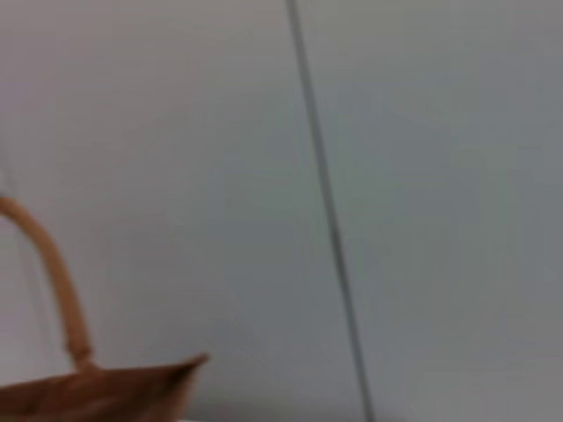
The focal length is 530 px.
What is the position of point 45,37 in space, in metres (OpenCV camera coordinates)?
(-0.239, -0.173, 0.531)

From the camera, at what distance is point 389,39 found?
369mm

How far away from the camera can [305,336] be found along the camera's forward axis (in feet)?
1.469

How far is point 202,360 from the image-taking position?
0.509m

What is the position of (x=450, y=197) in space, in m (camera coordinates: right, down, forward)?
(0.115, -0.011, 0.378)

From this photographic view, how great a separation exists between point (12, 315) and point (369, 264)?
49.2 cm

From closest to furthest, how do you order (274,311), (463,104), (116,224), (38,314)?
(463,104), (274,311), (116,224), (38,314)

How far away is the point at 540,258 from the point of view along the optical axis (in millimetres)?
366

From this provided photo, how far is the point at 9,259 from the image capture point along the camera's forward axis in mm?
655

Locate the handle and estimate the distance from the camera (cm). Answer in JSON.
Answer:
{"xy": [53, 272], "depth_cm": 60.7}

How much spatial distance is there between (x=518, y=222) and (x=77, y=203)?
1.372ft

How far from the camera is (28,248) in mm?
625

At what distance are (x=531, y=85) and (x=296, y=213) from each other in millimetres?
189

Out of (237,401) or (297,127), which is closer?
(297,127)

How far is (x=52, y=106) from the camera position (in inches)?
21.74

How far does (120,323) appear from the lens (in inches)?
21.77

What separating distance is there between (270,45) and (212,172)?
119mm
